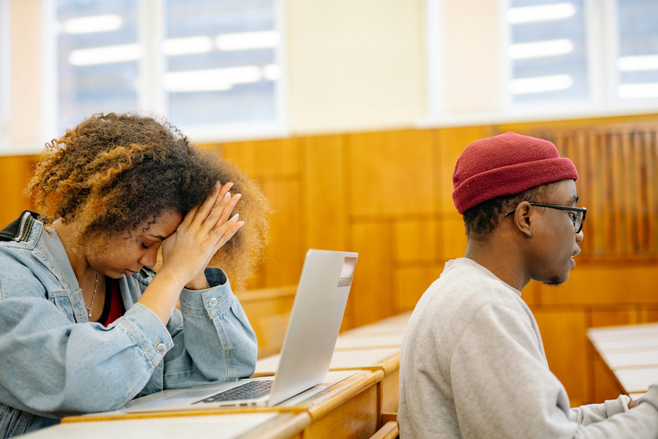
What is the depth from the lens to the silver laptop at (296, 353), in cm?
261.7
